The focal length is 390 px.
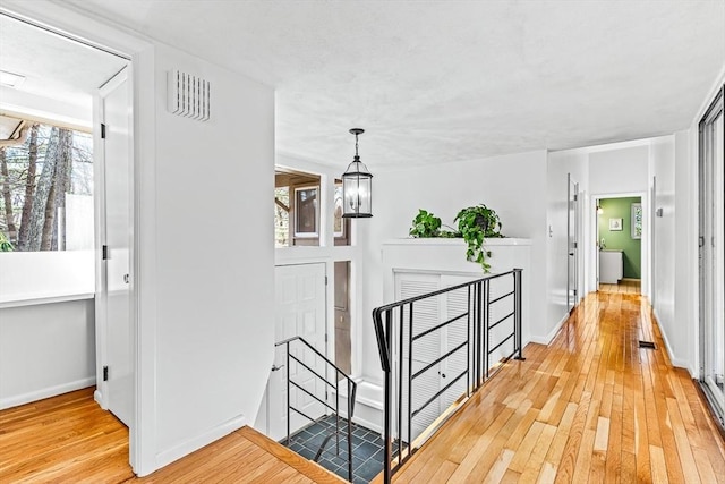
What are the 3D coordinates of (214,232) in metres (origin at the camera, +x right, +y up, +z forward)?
(-0.87, 0.05, 2.27)

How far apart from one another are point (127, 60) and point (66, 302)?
75.0 inches

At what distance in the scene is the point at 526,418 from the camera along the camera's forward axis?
2.53 metres

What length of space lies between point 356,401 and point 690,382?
12.4 feet

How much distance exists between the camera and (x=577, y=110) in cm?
304

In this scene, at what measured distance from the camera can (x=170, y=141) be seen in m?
2.08

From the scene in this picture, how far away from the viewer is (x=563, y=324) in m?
5.24

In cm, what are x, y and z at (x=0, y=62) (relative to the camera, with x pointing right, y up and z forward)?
(-208, 103, 222)

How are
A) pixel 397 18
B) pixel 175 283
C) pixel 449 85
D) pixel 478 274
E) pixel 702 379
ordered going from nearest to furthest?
pixel 397 18
pixel 175 283
pixel 449 85
pixel 702 379
pixel 478 274

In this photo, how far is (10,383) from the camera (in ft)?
8.73

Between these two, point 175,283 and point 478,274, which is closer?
point 175,283

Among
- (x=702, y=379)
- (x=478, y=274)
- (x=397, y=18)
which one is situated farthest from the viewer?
(x=478, y=274)

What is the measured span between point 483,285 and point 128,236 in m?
2.60

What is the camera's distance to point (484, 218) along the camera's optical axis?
4559 mm

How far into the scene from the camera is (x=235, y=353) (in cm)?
238

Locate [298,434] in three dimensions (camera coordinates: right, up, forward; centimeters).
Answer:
(-77, -233, 467)

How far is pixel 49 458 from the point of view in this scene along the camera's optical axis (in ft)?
6.82

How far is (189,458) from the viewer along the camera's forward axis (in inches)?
82.2

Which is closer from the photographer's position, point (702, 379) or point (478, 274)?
point (702, 379)

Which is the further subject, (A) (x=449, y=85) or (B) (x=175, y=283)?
(A) (x=449, y=85)

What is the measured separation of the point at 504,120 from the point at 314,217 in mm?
2846

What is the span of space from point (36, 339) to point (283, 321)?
238 centimetres

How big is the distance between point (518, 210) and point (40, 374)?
4.77m
